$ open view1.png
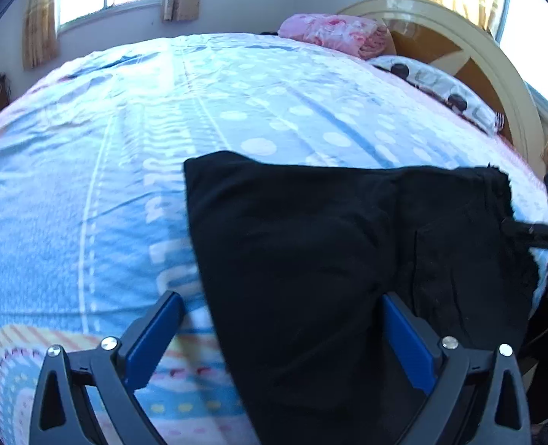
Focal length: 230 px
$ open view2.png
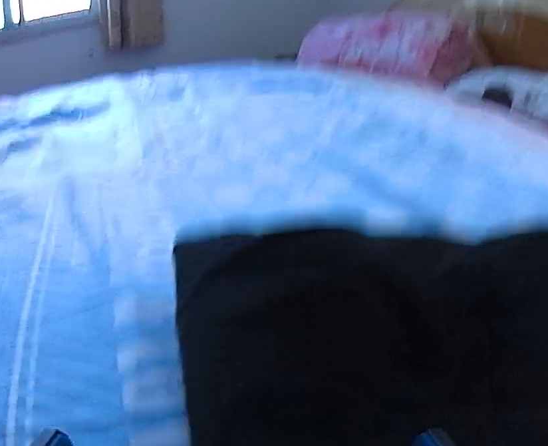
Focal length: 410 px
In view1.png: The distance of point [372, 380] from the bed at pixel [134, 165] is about 0.22 metres.
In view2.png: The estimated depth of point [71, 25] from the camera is 1.80 metres.
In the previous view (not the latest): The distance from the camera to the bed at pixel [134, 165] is 0.17 metres.
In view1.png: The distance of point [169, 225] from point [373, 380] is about 0.14 metres.
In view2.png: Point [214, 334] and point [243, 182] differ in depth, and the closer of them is point [214, 334].
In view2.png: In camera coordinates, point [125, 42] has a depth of 1.84 metres.
